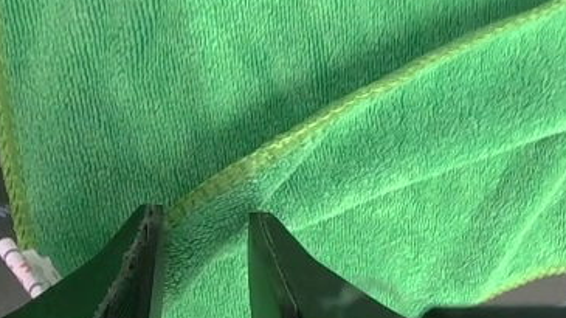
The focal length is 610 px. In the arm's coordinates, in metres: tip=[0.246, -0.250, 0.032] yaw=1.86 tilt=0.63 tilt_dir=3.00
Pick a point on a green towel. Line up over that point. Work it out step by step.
Green towel: at (388, 10)
Where the gripper would land: (195, 207)
Gap right in the picture ≈ 0.057 m
Gap up in the picture ≈ 0.049 m
Picture right, in the arm's axes = (cos(yaw), sin(yaw)) = (cos(1.86), sin(1.86)) = (-0.285, 0.958)
Picture up, in the arm's axes = (-sin(yaw), cos(yaw)) = (-0.958, -0.285)
Move = gap right × picture right + gap up × picture up = 0.057 × (-0.285, 0.958) + 0.049 × (-0.958, -0.285) = (-0.063, 0.041) m
Goal = tip + move = (0.246, -0.250) + (-0.063, 0.041) = (0.183, -0.209) m
Distance to move = √((-0.063)² + 0.041²) = 0.075 m
Lined up before the move (within 0.02 m)? 0.075 ≥ 0.02, so no
